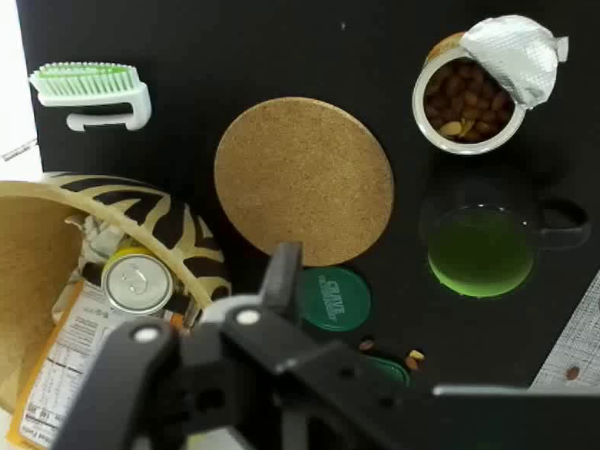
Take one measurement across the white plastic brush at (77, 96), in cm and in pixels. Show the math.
Actual span ≈ 10.4 cm
Edges: (38, 96), (148, 96)
Apparent span = 148 - 38 = 110 px
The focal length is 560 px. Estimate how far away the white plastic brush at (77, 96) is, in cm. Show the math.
Depth = focal length · actual span / apparent span = 560 · 10.4 / 110 = 52.9 cm
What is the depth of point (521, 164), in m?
0.50
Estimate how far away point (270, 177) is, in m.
0.56
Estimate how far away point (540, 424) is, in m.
0.09
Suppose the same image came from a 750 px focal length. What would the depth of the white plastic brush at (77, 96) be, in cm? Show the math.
Depth = focal length · actual span / apparent span = 750 · 10.4 / 110 = 70.9 cm
